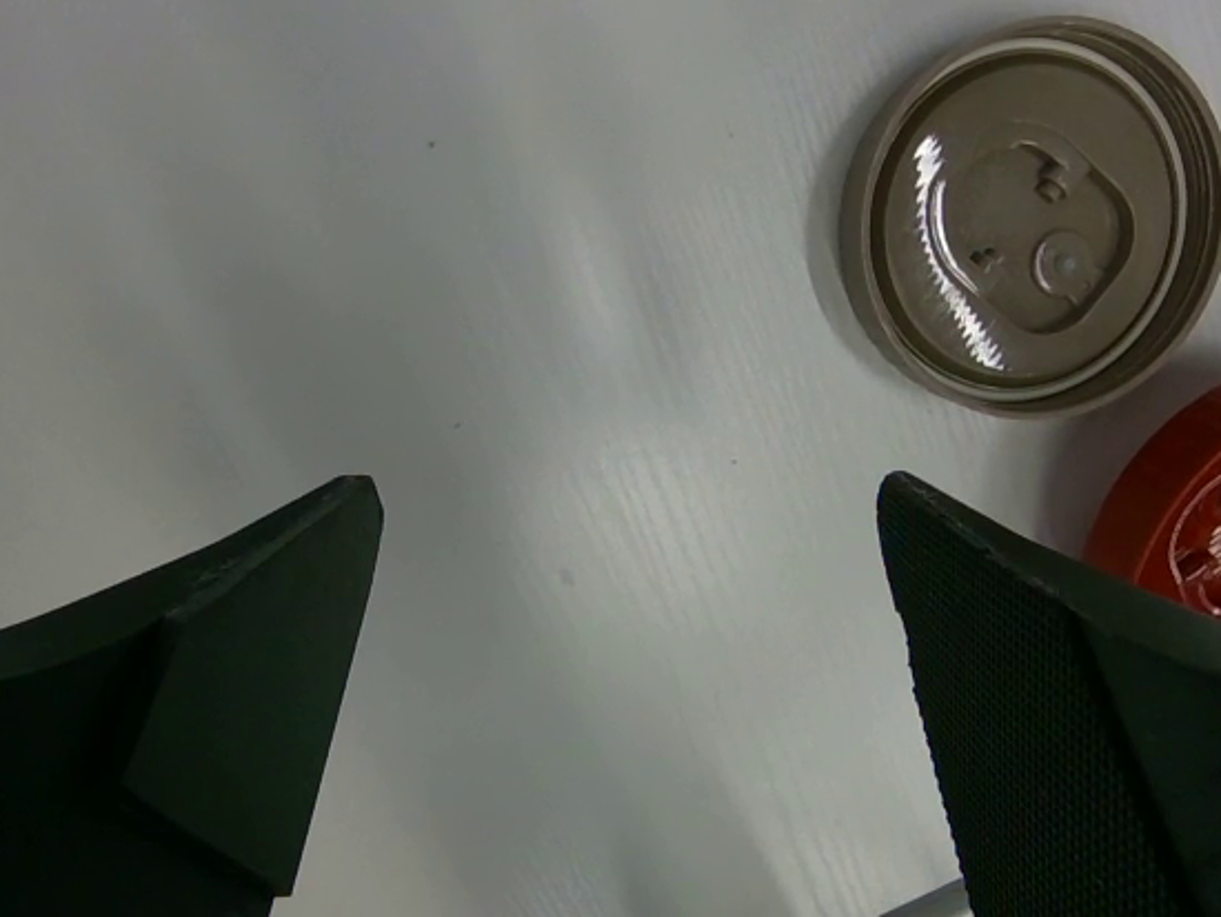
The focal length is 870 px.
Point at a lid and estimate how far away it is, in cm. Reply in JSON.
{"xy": [1035, 212], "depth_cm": 26.1}
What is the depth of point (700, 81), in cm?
24.6
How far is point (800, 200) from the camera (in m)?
0.256
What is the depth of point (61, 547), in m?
0.247
